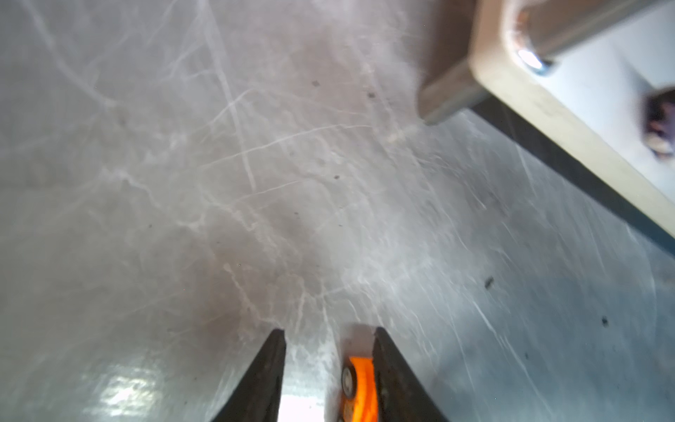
Q1. Work out how far the gripper fingertips are from the orange toy vehicle. (Unit: centimeters) Just the number.
A1. 4.1

